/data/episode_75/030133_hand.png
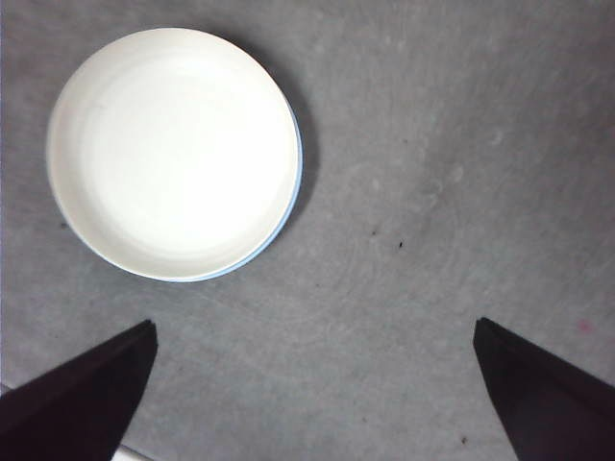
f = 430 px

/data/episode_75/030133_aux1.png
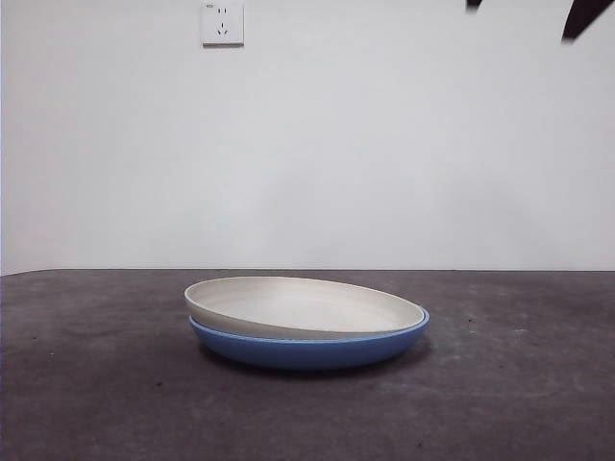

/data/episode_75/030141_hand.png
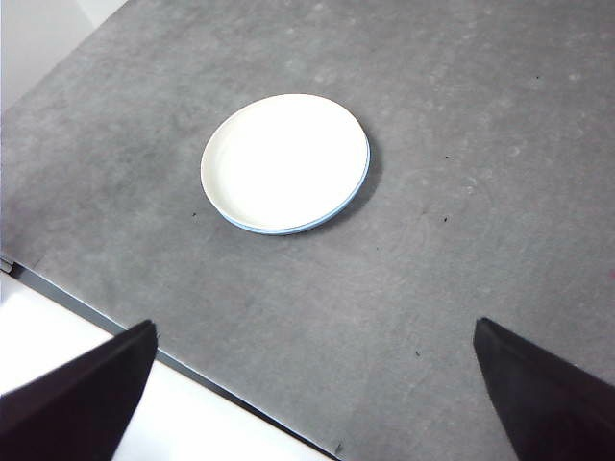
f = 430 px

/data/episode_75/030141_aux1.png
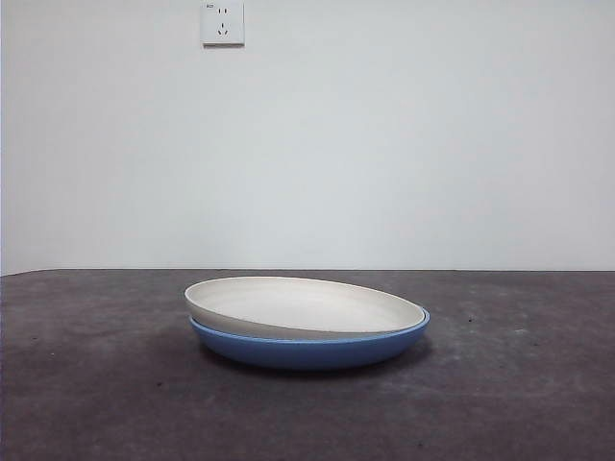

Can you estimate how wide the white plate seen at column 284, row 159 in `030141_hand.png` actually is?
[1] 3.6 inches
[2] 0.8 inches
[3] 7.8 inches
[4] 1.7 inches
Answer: 3
